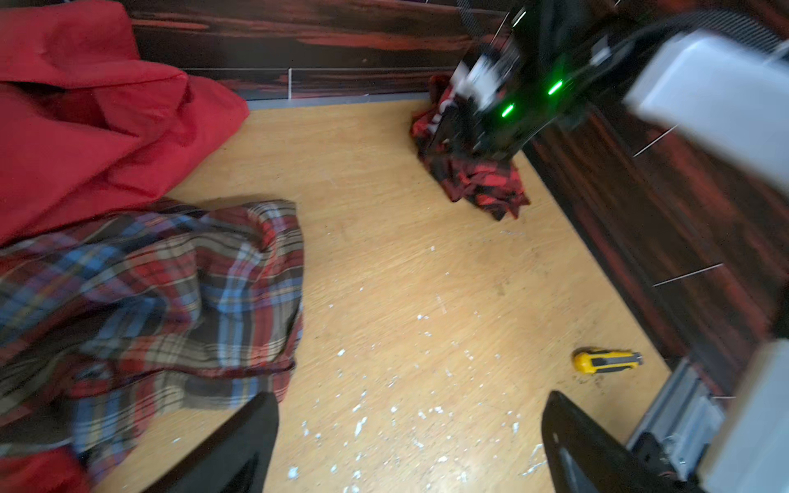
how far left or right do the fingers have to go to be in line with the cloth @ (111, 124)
Roughly 27.6 centimetres to the left.

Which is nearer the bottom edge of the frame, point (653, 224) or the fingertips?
The fingertips are nearer the bottom of the frame than point (653, 224).

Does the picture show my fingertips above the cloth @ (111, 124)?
No.

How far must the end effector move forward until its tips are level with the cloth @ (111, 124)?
22.9 centimetres ahead.

